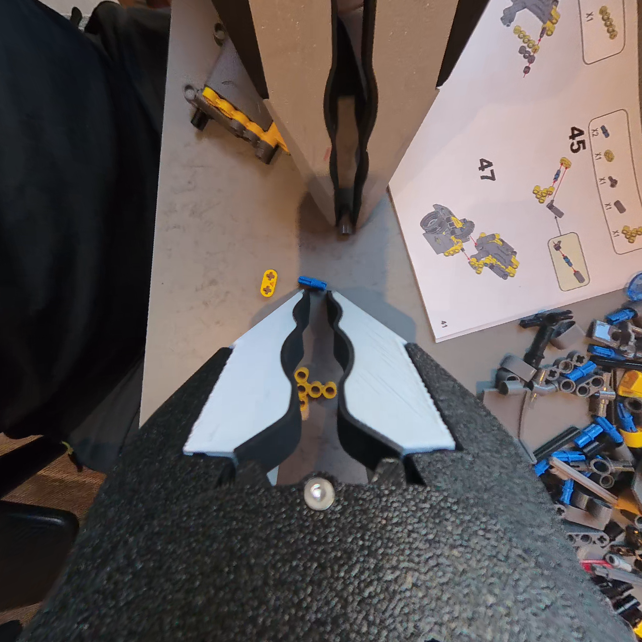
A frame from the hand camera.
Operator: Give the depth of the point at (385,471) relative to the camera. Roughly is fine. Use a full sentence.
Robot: Relative to the camera, the point at (385,471) sits at a depth of 2 in.
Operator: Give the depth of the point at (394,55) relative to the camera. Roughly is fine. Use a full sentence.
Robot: Relative to the camera, the point at (394,55) sits at a depth of 3 in.
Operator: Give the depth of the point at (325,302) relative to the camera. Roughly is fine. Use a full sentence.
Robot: Relative to the camera, the point at (325,302) sits at a depth of 6 in.
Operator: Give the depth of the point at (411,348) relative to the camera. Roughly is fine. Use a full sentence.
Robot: Relative to the camera, the point at (411,348) sits at a depth of 4 in.
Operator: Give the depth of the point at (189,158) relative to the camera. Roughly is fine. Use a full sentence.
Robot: Relative to the camera, the point at (189,158) sits at a depth of 6 in.
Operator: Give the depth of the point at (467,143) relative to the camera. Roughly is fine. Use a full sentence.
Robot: Relative to the camera, the point at (467,143) sits at a depth of 6 in.
